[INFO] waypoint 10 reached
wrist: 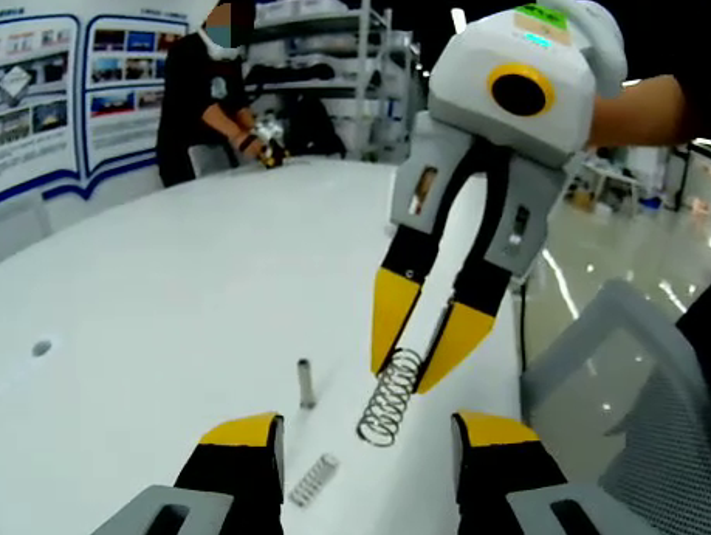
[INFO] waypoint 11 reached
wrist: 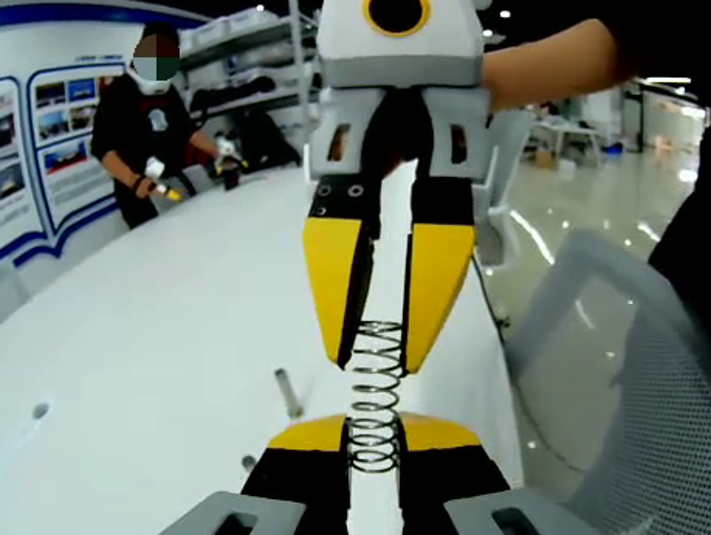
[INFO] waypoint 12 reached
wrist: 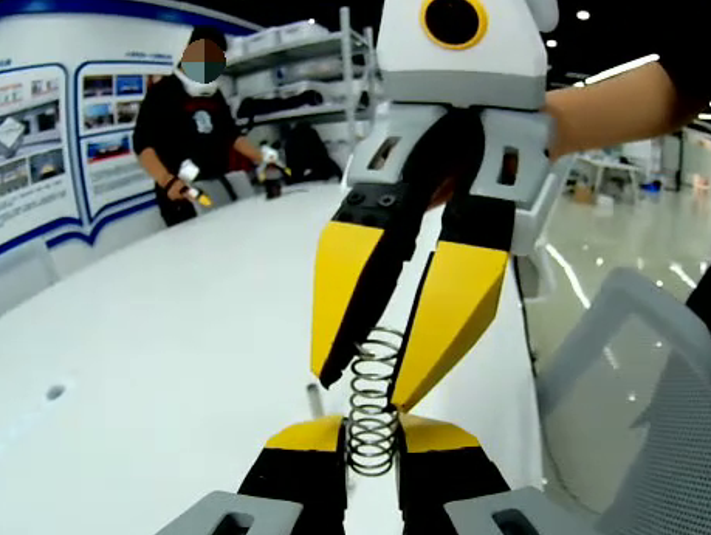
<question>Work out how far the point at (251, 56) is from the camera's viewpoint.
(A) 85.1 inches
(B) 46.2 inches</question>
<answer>A</answer>
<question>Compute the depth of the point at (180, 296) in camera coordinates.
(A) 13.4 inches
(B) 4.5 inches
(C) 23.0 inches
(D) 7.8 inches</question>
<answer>C</answer>
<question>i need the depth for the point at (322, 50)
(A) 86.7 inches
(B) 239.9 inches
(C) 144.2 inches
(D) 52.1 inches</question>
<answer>A</answer>
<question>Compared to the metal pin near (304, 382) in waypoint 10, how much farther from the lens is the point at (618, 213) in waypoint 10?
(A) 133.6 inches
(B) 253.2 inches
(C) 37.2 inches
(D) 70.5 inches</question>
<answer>A</answer>
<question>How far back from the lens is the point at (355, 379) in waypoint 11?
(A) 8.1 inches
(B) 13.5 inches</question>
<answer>B</answer>
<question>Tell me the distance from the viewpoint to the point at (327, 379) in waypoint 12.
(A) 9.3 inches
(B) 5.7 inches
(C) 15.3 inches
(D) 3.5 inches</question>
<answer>D</answer>
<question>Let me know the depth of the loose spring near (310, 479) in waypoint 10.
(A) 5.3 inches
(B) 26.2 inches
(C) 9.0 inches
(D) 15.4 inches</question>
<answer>C</answer>
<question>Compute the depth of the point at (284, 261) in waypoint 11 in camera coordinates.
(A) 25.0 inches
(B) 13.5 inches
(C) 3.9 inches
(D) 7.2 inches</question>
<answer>A</answer>
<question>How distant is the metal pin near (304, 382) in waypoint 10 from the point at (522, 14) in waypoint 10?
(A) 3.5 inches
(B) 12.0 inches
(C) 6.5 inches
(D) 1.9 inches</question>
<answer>B</answer>
